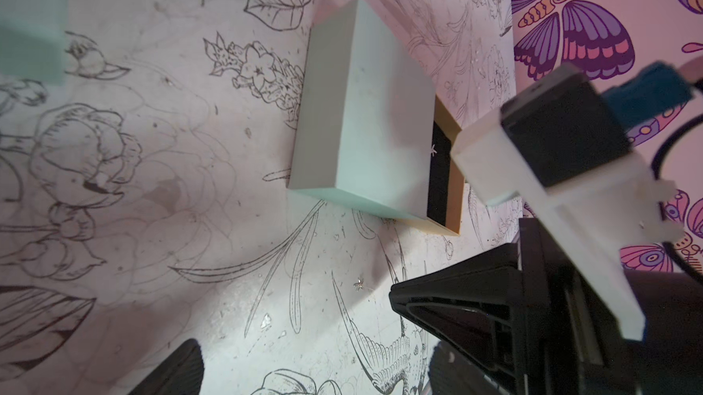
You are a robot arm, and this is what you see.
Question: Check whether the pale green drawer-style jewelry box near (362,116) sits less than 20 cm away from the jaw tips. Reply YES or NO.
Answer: YES.

